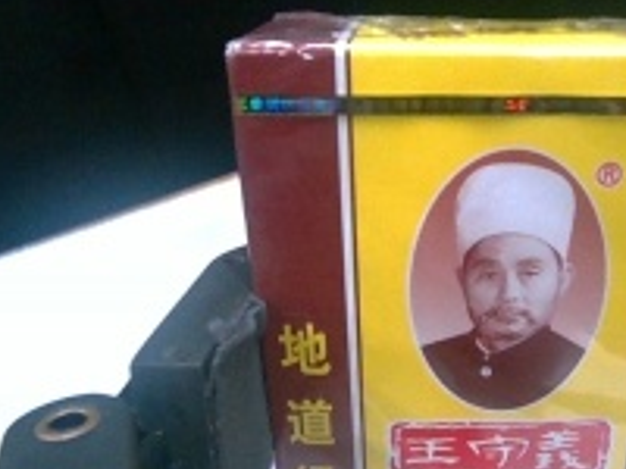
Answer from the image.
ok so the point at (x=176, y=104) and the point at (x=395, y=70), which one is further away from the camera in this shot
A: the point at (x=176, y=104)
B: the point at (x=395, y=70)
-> A: the point at (x=176, y=104)
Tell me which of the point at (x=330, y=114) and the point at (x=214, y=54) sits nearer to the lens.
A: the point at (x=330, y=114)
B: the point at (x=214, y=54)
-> A: the point at (x=330, y=114)
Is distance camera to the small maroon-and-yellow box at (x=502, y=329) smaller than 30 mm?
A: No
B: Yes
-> A: No
